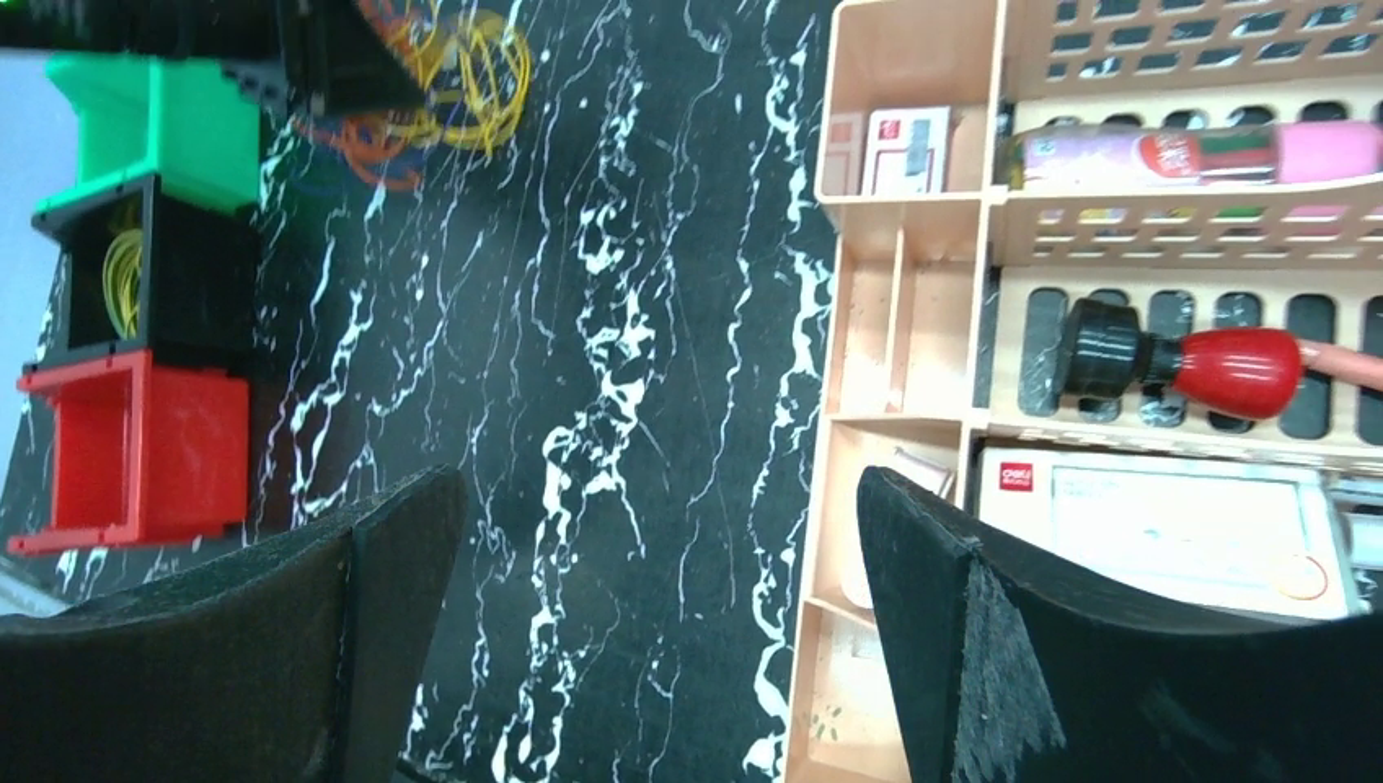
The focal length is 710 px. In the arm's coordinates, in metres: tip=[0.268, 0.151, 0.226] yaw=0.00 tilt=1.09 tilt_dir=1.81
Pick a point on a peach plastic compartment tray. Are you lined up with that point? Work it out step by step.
Peach plastic compartment tray: pixel (857, 351)
Spot straight below the gripper: (837, 500)
Error right in the picture ≈ 0.007 m
Error up in the picture ≈ 0.071 m
Picture right, in the arm's axes = (cos(yaw), sin(yaw)) = (cos(0.00), sin(0.00)) = (1.000, 0.000)
Picture up, in the arm's axes = (-sin(yaw), cos(yaw)) = (0.000, 1.000)
Move = error right × picture right + error up × picture up = 0.007 × (1.000, 0.000) + 0.071 × (0.000, 1.000) = (0.007, 0.071) m
New position = tip + move = (0.268, 0.151) + (0.007, 0.071) = (0.275, 0.222) m
Distance to move = √(0.007² + 0.071²) = 0.071 m
Lined up (within 0.02 m)? 0.071 ≥ 0.02, so no
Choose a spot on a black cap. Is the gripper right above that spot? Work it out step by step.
Black cap: pixel (1103, 348)
Spot straight below the gripper: (837, 500)
Error right in the picture ≈ 0.106 m
Error up in the picture ≈ 0.056 m
Picture right, in the arm's axes = (cos(yaw), sin(yaw)) = (cos(0.00), sin(0.00)) = (1.000, 0.000)
Picture up, in the arm's axes = (-sin(yaw), cos(yaw)) = (0.000, 1.000)
Move = error right × picture right + error up × picture up = 0.106 × (1.000, 0.000) + 0.056 × (0.000, 1.000) = (0.106, 0.056) m
New position = tip + move = (0.268, 0.151) + (0.106, 0.056) = (0.374, 0.207) m
Distance to move = √(0.106² + 0.056²) = 0.120 m
Lined up (within 0.02 m)? 0.120 ≥ 0.02, so no
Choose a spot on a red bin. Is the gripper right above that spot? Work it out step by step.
Red bin: pixel (139, 449)
Spot straight below the gripper: (837, 500)
Error right in the picture ≈ -0.419 m
Error up in the picture ≈ 0.035 m
Picture right, in the arm's axes = (cos(yaw), sin(yaw)) = (cos(0.00), sin(0.00)) = (1.000, 0.000)
Picture up, in the arm's axes = (-sin(yaw), cos(yaw)) = (0.000, 1.000)
Move = error right × picture right + error up × picture up = -0.419 × (1.000, 0.000) + 0.035 × (0.000, 1.000) = (-0.419, 0.035) m
New position = tip + move = (0.268, 0.151) + (-0.419, 0.035) = (-0.151, 0.186) m
Distance to move = √((-0.419)² + 0.035²) = 0.420 m
Lined up (within 0.02 m)? 0.420 ≥ 0.02, so no
